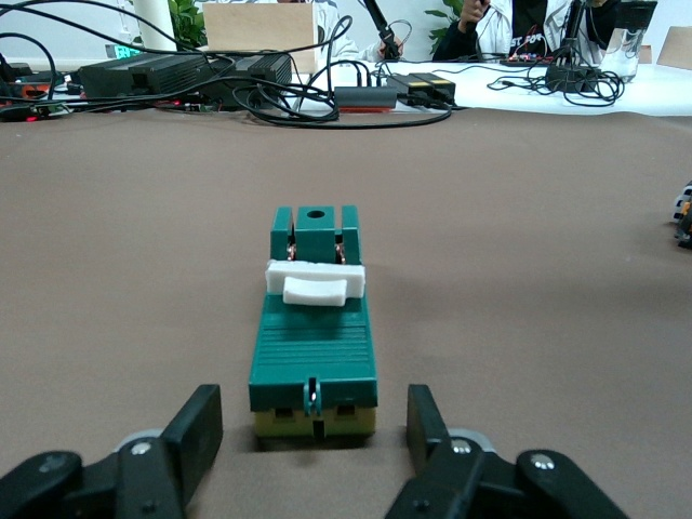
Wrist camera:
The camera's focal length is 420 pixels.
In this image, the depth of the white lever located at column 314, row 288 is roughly 15.6 cm.
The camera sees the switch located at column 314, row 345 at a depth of 15.1 cm.
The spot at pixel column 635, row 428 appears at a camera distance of 15.5 cm.
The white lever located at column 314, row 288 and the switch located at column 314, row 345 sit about 2.1 cm from each other.
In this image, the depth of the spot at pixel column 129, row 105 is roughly 61.0 cm.
